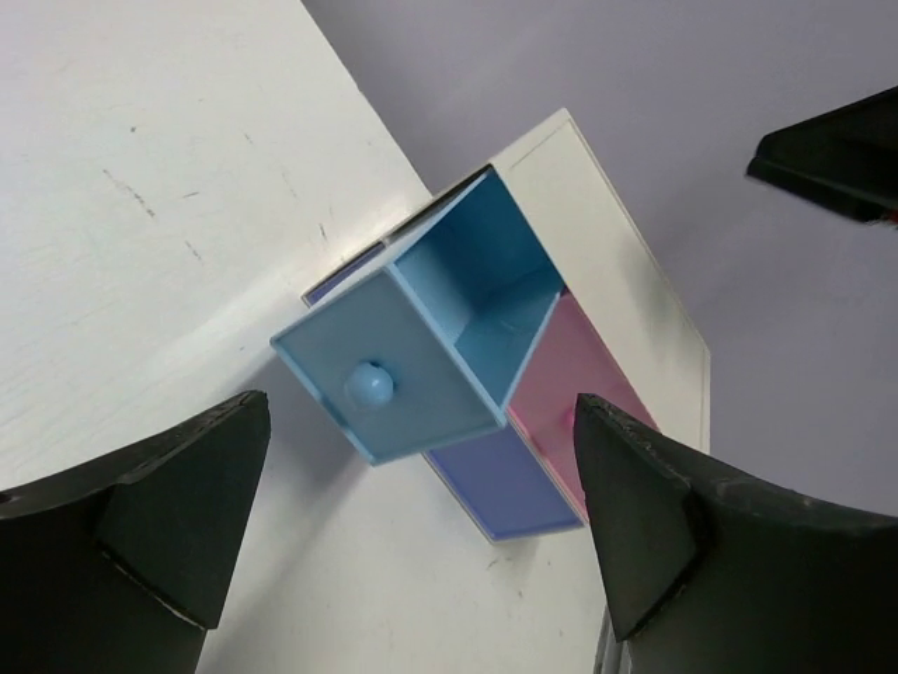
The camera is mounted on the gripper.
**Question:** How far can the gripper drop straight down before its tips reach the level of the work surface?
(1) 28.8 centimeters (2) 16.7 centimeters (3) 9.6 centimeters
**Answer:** 2

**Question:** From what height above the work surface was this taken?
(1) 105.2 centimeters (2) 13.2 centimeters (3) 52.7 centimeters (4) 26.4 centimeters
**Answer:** 4

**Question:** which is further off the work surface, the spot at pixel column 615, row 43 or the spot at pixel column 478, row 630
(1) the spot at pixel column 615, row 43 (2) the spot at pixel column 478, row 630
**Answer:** 1

